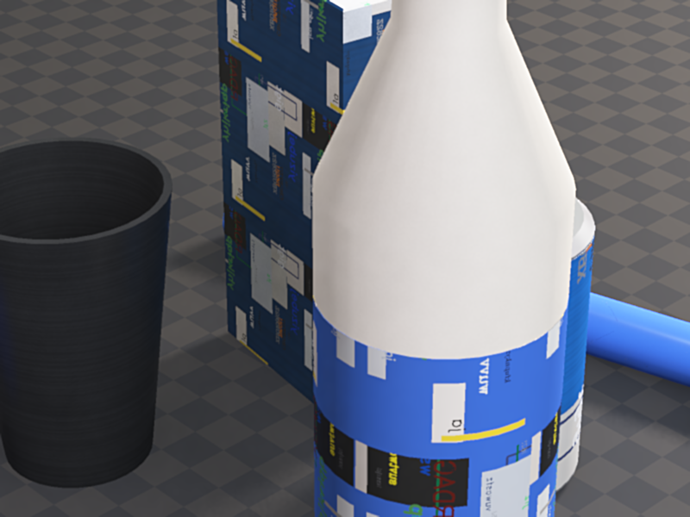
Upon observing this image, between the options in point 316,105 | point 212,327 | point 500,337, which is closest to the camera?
point 500,337

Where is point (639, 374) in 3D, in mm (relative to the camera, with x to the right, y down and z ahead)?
(122, 48, 831)

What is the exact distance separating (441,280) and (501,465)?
69 mm

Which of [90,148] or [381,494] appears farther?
[90,148]

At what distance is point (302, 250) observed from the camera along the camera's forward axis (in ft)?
2.562

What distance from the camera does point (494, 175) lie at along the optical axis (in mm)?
547

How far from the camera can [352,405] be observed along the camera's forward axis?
58.6cm

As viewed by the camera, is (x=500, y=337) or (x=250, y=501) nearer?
(x=500, y=337)

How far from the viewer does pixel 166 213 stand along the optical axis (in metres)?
0.725

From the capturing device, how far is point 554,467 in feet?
2.019

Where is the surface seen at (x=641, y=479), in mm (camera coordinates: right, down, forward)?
(113, 85, 768)

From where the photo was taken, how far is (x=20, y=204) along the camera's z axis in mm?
767

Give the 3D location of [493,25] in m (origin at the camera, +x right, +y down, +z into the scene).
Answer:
(0.040, -0.063, 0.544)

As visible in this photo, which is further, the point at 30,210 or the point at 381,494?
the point at 30,210

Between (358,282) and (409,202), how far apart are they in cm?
3.1

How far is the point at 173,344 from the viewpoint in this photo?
85.0 cm

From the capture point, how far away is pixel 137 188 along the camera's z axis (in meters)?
0.760

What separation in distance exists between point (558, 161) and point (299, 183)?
21.5 centimetres

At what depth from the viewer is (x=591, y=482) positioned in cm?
76.6

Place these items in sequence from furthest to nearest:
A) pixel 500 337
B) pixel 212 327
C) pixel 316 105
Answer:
pixel 212 327
pixel 316 105
pixel 500 337

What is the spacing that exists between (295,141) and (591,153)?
281mm

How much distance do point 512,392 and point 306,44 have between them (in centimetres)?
20.4

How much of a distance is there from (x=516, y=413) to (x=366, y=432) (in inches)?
1.74
